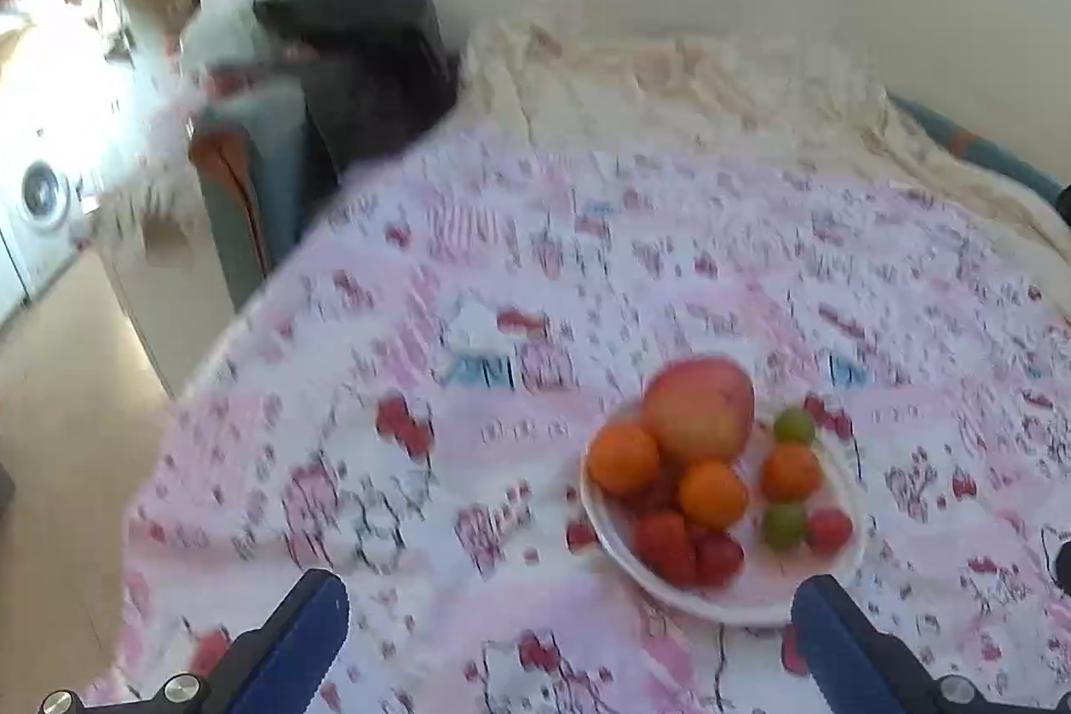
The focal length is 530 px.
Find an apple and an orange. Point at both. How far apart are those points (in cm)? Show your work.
Apple: at (699, 404), depth ≈ 31.0 cm
Orange: at (714, 499), depth ≈ 29.0 cm
Offset across the image ≈ 5.5 cm
Depth offset = 31.0 - 29.0 = 2.0 cm
Distance = sqrt(offset across the image^2 + depth offset^2) = sqrt(5.5^2 + 2.0^2) = 5.9 cm
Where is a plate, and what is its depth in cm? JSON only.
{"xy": [757, 600], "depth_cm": 28.8}
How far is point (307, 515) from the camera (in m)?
0.287
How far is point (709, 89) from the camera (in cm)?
114.4
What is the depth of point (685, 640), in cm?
26.9
